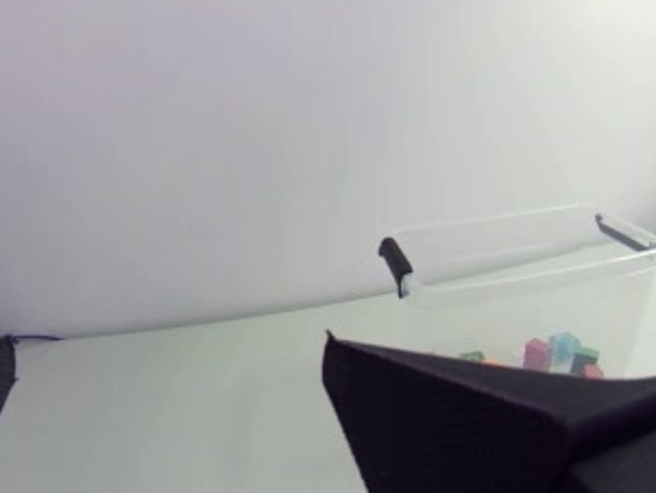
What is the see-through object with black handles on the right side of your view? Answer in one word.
Bin
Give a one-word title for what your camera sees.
Tabletop
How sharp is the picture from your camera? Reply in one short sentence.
The picture is a bit soft and low in resolution.
What's the camera's distance to the container at (515, 258)?
0.573 m.
